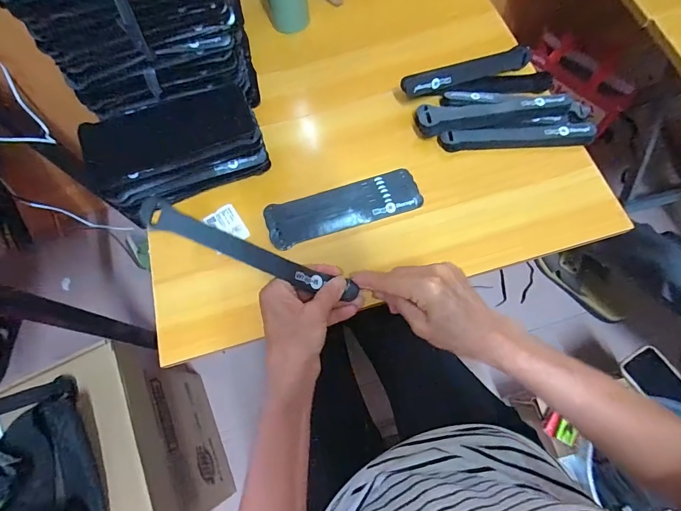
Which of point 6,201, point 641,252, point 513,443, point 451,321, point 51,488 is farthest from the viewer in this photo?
point 6,201

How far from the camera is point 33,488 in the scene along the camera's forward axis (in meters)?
0.509

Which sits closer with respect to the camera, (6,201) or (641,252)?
(641,252)

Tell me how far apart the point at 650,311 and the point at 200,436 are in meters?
1.056

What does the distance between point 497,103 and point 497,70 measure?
0.101 metres

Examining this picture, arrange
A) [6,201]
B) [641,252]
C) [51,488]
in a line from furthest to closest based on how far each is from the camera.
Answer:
1. [6,201]
2. [641,252]
3. [51,488]

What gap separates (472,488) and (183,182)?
0.448 m

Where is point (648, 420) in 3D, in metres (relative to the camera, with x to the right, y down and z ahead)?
(0.249, 0.134, 0.299)

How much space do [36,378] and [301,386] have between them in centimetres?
58.3

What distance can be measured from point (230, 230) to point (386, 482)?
34.3cm

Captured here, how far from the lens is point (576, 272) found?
890 mm

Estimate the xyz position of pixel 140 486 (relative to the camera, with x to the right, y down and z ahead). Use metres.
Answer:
(-0.278, 0.321, 0.514)

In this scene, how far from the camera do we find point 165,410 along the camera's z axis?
682mm

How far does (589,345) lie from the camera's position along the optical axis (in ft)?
2.922

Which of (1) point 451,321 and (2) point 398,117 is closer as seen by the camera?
(1) point 451,321

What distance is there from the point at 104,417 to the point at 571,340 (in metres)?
0.984

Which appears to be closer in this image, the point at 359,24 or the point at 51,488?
the point at 51,488

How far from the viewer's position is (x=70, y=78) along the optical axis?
43.5 cm

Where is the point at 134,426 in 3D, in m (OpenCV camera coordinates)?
(-0.308, 0.255, 0.554)

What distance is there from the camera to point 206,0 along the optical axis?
414 mm

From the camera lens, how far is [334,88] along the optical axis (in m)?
0.709

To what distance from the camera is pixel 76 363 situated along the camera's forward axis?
0.591m

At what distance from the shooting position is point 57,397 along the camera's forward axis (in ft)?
1.791
